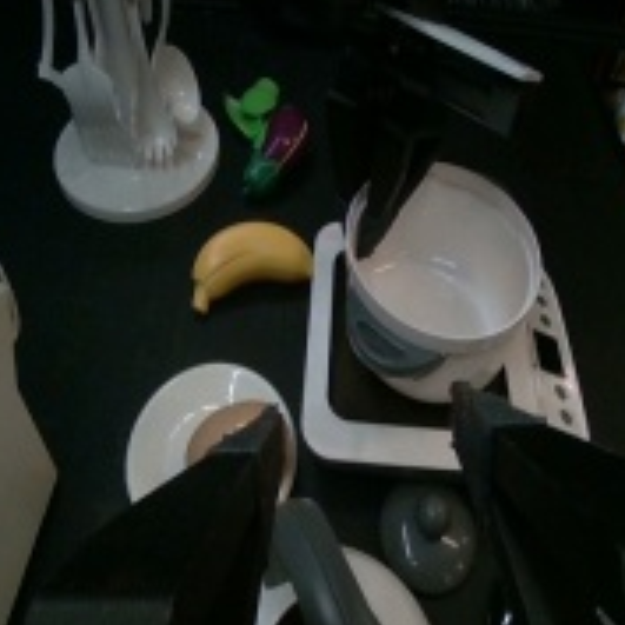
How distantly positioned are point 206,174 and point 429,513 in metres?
0.32

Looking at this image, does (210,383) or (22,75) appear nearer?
(210,383)

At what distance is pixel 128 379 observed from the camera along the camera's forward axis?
1.335 feet

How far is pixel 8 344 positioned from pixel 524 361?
0.32 metres

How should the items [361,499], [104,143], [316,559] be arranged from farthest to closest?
[104,143] → [361,499] → [316,559]

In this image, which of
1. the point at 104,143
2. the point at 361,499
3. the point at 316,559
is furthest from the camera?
the point at 104,143

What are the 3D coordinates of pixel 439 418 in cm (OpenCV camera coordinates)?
(8.1, 5.1, 34.8)

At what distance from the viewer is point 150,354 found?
1.374 ft

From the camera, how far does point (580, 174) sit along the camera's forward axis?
1.836 feet

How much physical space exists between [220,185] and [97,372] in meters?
0.18

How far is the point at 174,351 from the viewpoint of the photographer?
42.1 centimetres

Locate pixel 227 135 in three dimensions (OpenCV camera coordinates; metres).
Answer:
(-0.084, -0.132, 0.565)

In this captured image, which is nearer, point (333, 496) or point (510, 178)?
point (333, 496)

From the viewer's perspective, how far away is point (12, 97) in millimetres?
586

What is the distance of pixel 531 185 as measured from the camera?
548 mm

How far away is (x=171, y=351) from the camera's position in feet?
1.38

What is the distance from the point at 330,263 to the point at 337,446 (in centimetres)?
12.7

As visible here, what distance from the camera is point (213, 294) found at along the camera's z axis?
43.5cm

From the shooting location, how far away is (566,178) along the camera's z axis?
1.822 ft

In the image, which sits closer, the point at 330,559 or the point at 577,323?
the point at 330,559

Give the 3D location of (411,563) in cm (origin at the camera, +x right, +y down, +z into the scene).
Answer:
(5.8, 11.0, 31.6)

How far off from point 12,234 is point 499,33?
590 mm

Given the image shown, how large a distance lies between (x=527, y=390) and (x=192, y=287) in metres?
0.26
